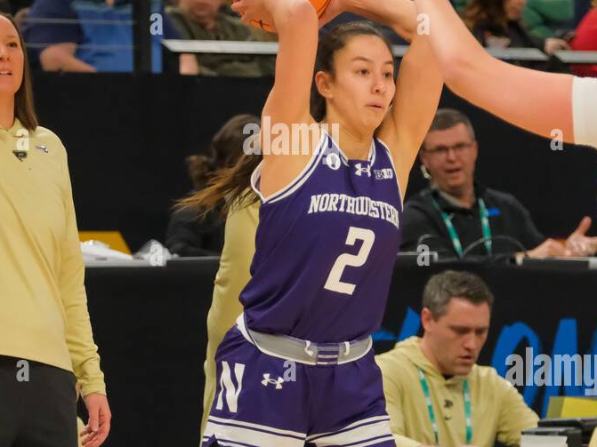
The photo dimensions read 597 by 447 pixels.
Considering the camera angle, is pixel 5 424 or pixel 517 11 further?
pixel 517 11

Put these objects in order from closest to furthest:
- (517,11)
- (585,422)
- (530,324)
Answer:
(585,422), (530,324), (517,11)

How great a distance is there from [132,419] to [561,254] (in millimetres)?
2235

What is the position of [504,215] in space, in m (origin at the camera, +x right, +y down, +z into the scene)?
(1.04, -0.04, 8.28)

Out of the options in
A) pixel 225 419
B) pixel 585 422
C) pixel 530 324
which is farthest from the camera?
pixel 530 324

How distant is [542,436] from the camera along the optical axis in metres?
6.28

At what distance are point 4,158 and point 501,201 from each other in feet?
12.9

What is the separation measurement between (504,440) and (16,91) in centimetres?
317

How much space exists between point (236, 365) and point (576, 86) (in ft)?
4.10

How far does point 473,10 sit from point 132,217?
239 centimetres

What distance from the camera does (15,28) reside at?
5.06m

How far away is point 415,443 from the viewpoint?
6.73 m

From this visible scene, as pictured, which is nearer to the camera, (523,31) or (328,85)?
(328,85)

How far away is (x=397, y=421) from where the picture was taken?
23.1 feet

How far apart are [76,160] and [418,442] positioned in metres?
2.39

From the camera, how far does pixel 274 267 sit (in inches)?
173

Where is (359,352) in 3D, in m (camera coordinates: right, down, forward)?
(0.17, 0.35, 4.46)

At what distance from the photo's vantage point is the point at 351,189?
14.7ft

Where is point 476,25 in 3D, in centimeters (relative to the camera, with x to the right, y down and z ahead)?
(101, -113, 929)

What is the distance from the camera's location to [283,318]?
4.36 m

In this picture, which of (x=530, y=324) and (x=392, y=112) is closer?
(x=392, y=112)

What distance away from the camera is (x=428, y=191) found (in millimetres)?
8150

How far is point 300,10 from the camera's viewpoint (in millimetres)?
4417
